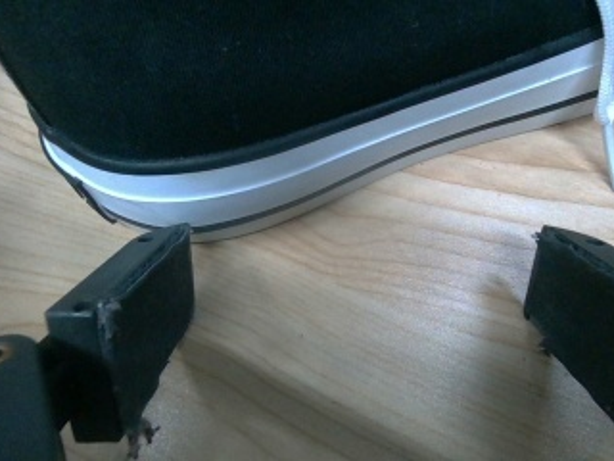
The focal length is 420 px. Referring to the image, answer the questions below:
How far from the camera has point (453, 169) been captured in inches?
4.75

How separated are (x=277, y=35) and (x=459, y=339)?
7.8 centimetres

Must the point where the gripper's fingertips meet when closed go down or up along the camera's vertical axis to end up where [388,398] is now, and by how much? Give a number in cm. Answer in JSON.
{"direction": "down", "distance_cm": 3.1}

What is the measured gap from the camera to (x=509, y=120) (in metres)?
0.114

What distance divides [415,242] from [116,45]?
0.080 metres

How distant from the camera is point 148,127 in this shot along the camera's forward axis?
79mm

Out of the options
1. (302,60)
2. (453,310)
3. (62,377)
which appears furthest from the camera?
(453,310)

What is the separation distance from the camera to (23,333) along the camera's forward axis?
10.1 centimetres

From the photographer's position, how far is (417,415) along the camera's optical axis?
0.091m

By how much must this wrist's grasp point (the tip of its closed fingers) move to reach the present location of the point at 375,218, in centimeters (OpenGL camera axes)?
(0.7, 1.0, -0.2)

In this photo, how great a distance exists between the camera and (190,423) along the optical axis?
9.2 centimetres

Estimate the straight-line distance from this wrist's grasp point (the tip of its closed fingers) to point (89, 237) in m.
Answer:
0.071

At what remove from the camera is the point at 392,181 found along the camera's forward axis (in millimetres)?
120

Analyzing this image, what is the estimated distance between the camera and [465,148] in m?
0.124

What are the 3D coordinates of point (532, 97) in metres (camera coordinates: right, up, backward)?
(0.058, 0.035, -0.106)

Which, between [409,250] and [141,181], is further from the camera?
[409,250]

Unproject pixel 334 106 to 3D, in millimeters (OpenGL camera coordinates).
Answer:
(6, 26, -87)

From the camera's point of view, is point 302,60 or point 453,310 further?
point 453,310

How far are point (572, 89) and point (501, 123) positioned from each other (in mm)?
19

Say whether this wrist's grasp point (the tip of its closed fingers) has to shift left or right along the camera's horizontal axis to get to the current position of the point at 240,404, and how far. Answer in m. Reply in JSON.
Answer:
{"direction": "left", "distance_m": 0.027}

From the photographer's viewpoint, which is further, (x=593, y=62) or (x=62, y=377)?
(x=593, y=62)

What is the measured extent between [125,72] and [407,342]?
81mm

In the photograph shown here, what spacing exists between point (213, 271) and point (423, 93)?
0.067 meters

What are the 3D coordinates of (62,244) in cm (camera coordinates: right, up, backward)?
(-6.5, -0.4, -11.3)

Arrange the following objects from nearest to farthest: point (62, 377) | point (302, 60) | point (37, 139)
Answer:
point (62, 377) < point (302, 60) < point (37, 139)

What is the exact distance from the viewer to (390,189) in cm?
11.8

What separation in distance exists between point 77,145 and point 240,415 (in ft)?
0.219
